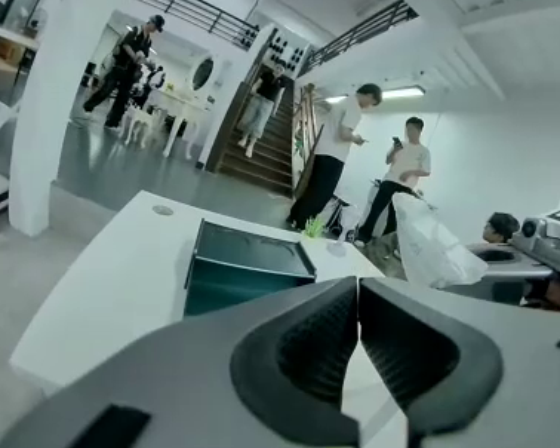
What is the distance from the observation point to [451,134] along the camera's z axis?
2241 millimetres

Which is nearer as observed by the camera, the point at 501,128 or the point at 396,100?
the point at 501,128

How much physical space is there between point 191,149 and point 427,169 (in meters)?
3.40

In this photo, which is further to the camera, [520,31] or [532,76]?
[532,76]

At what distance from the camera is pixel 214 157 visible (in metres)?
2.95

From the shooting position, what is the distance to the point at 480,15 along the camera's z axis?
794 millimetres

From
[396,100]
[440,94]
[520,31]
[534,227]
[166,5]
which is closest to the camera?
[534,227]

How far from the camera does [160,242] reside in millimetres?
514

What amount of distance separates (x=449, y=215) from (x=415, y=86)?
73.20 inches

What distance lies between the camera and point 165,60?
19.491ft

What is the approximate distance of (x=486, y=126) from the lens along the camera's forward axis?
68.92 inches

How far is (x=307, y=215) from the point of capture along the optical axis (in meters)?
2.14

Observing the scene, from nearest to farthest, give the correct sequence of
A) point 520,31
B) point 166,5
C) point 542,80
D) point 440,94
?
point 520,31
point 542,80
point 440,94
point 166,5

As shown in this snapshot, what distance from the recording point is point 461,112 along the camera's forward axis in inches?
81.85

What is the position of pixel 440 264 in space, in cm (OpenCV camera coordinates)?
(9.9, 3.1, 12.0)

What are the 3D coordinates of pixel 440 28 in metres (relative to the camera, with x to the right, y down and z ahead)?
(1.338, -1.719, 1.137)

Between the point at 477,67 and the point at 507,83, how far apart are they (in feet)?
1.91

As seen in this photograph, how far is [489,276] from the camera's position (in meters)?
0.11

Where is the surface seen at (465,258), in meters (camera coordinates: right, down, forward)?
(0.115, 0.029, 0.113)

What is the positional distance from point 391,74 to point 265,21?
568.6 cm

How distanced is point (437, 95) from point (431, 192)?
5.267 ft

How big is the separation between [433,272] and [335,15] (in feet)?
25.70

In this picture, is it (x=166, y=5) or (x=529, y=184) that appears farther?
(x=166, y=5)
